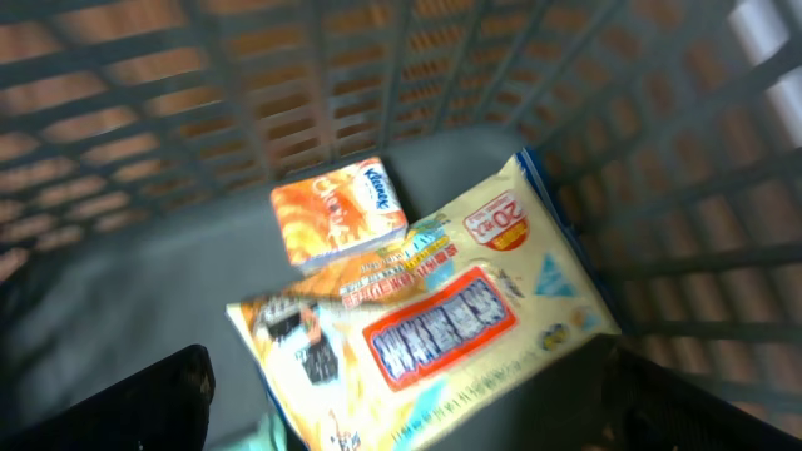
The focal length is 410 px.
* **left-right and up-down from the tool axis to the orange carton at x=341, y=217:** left 0.037 m, then down 0.031 m
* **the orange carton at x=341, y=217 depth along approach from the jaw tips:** 0.151 m
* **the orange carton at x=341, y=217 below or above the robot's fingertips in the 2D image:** above
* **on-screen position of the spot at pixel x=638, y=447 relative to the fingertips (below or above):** below
